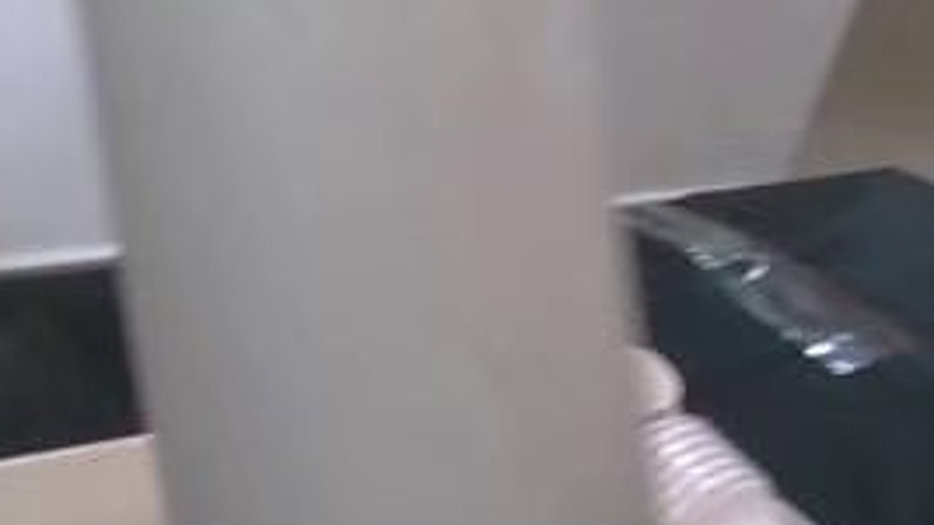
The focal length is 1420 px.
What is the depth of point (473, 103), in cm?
9.1
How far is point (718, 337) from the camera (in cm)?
59.0
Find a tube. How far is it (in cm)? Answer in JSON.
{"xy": [358, 502], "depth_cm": 9.0}
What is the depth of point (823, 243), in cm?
70.7
